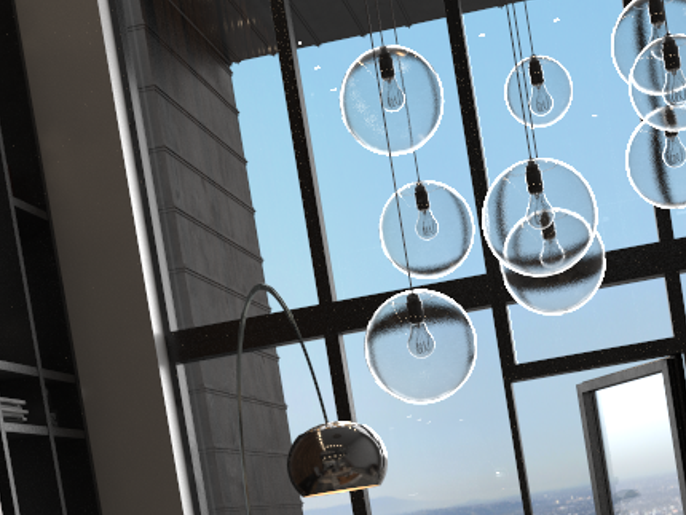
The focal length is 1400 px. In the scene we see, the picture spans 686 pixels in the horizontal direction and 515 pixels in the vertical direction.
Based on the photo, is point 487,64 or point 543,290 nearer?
point 543,290

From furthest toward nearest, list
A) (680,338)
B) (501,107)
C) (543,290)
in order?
(501,107) > (680,338) > (543,290)

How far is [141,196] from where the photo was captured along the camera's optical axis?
7.45 metres

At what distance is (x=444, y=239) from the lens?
351 centimetres

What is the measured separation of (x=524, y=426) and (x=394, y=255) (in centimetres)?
2111

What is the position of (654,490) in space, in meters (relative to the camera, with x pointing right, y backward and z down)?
(1.60, -7.03, 1.16)

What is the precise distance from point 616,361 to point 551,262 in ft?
13.3

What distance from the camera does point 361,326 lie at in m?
7.11

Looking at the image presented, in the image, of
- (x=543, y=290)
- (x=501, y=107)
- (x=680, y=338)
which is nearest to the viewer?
(x=543, y=290)

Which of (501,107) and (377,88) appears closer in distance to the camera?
(377,88)

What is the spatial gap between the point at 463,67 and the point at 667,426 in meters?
2.03

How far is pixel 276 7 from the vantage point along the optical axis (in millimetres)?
7451

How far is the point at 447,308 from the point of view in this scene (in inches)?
115

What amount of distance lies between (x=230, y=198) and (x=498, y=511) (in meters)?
2.11

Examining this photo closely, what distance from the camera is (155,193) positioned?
755 cm

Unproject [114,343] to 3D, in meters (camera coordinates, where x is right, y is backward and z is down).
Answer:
(-1.15, -7.19, 0.44)

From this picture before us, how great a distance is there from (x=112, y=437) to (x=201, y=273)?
0.97m

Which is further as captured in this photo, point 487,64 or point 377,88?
point 487,64

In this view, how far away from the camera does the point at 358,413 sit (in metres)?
7.15

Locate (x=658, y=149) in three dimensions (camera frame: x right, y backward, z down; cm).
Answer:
(75, -341, -25)

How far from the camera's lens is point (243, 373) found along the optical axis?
7.31 m

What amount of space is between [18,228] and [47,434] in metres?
1.19

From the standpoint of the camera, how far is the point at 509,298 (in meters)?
6.98
